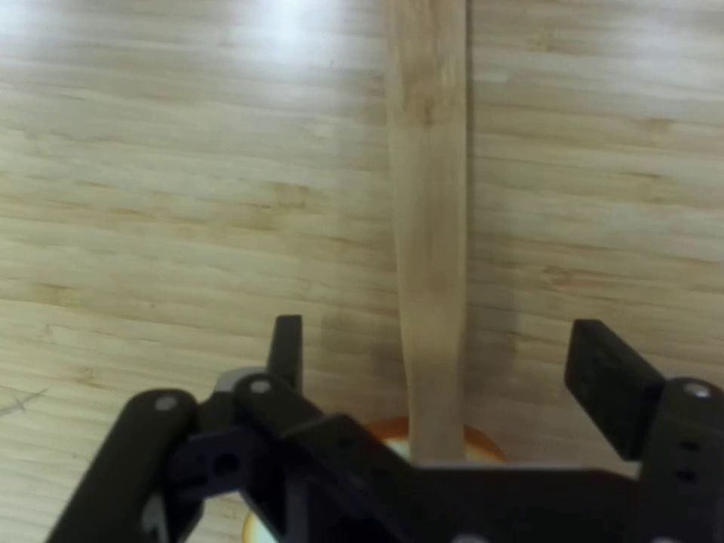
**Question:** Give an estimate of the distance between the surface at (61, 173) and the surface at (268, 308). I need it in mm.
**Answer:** ~86 mm

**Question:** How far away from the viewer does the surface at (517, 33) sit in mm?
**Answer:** ~160 mm

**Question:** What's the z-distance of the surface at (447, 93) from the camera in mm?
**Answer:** ~156 mm

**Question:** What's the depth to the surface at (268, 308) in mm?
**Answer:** ~192 mm

